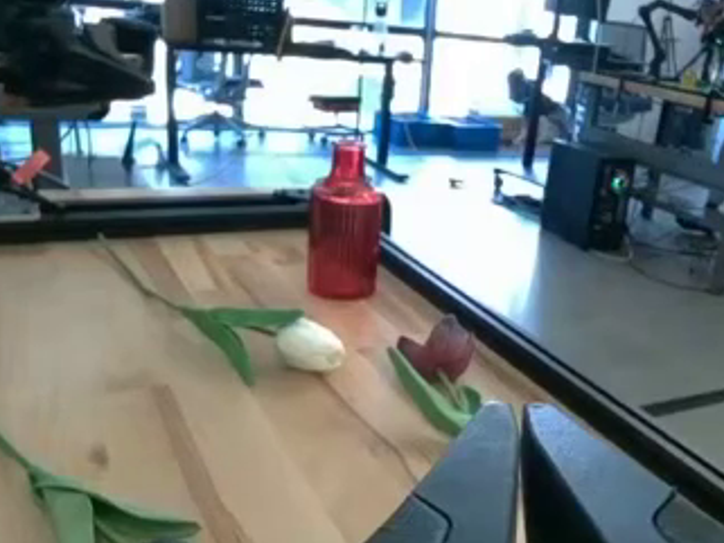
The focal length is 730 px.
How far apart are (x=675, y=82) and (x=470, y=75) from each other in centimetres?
210.6

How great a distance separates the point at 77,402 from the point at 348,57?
4395 mm

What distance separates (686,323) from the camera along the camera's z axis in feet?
9.10

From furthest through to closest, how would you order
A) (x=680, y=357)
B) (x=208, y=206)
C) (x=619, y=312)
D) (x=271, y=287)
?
1. (x=619, y=312)
2. (x=680, y=357)
3. (x=208, y=206)
4. (x=271, y=287)

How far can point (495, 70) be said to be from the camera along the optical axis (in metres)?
5.38

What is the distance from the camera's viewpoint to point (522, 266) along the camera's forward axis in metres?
3.31

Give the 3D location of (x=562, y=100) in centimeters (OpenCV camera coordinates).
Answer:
(135.8, -115.4, 487.0)

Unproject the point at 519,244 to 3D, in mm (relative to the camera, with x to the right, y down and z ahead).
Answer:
(793, -135, 3608)

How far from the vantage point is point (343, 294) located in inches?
24.44

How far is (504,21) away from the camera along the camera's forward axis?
527.7cm

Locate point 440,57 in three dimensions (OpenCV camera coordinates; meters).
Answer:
(0.571, -1.500, 5.213)

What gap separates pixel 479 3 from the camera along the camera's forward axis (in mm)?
5186

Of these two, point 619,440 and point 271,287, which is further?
point 271,287

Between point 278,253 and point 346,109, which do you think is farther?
point 346,109

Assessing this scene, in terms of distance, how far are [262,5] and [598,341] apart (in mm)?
2523

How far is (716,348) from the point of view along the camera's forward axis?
8.447 feet

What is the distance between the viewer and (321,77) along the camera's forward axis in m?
4.95

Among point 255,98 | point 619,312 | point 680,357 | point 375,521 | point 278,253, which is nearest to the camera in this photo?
point 375,521

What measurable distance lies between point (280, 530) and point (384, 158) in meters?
4.62

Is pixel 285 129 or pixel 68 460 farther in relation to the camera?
pixel 285 129

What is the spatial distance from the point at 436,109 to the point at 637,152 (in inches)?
83.73

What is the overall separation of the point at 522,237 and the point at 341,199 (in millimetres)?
3245

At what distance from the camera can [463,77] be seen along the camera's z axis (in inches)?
209.26
